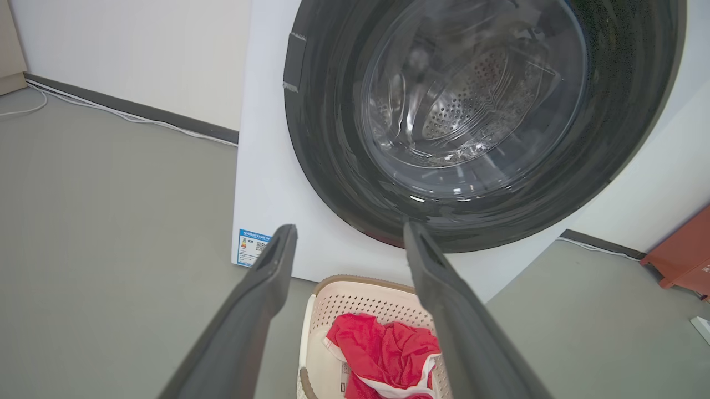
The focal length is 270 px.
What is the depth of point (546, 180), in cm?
44.6
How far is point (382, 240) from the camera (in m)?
0.528
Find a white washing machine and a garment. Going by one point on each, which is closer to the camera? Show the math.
White washing machine: at (452, 114), depth ≈ 44.7 cm
Garment: at (390, 352), depth ≈ 54.0 cm
Comparison: 44.7 < 54.0
Answer: white washing machine
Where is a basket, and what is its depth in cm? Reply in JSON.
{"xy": [346, 294], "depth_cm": 56.3}
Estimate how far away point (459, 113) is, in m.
0.447
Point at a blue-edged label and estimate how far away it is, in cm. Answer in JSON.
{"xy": [252, 240], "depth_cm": 56.5}
